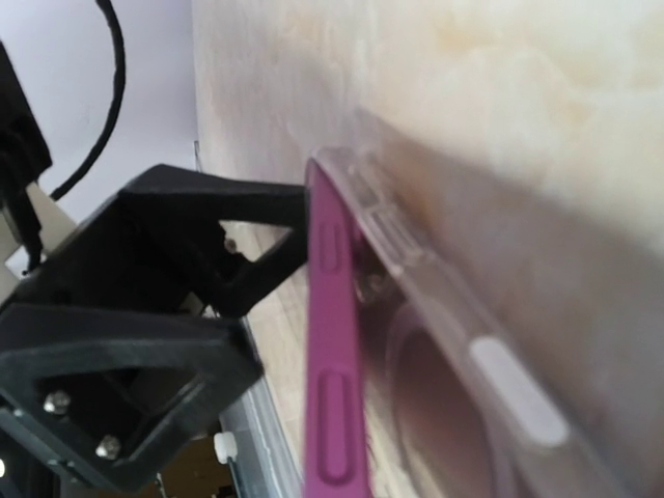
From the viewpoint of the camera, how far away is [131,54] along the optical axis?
1.960 feet

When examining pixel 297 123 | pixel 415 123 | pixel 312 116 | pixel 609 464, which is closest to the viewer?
pixel 609 464

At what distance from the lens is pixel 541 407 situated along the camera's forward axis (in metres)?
0.06

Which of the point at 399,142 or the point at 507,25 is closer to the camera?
the point at 507,25

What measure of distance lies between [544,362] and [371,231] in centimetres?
4.0

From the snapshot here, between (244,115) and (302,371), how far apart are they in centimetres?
15.6

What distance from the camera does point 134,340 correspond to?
0.386 ft

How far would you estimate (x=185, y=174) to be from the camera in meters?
0.18

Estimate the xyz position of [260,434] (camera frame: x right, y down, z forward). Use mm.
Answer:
(-51, 142, 393)

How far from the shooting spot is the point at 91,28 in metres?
0.57

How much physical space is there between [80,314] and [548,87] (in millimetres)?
118

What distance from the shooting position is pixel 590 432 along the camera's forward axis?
0.07m

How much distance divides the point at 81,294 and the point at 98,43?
0.53 m

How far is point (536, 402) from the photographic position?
0.07 metres

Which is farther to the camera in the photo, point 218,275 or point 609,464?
point 218,275

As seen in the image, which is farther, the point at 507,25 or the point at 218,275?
the point at 218,275

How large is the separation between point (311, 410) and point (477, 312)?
0.115ft

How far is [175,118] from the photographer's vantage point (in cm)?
66.3

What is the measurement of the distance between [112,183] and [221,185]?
1.912ft

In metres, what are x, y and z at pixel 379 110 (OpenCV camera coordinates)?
(0.013, -0.034, 0.127)

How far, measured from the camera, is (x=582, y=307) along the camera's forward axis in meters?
0.07

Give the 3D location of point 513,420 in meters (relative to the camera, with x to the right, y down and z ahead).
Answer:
(0.024, 0.022, 0.064)

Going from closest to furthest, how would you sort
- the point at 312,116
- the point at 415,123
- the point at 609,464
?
the point at 609,464 < the point at 415,123 < the point at 312,116
